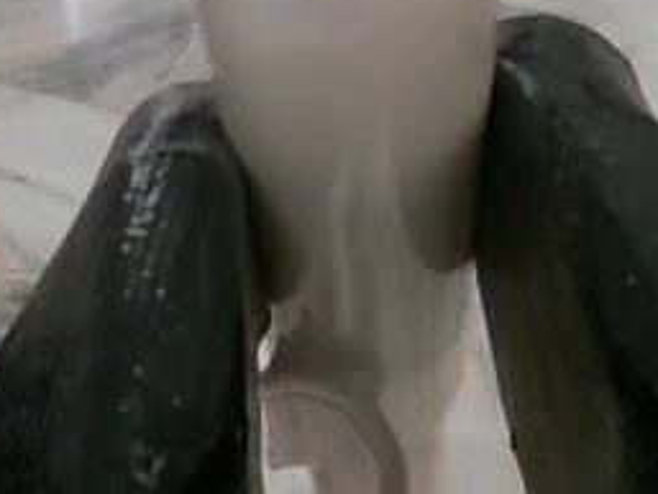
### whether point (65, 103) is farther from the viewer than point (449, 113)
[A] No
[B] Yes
[B]

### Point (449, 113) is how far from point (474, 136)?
5 mm

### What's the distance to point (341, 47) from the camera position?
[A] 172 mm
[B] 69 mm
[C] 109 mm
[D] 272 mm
[B]

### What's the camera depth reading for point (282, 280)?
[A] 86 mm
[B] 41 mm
[A]

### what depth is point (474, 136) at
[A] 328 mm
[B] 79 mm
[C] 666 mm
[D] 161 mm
[B]

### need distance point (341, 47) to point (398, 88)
5 mm

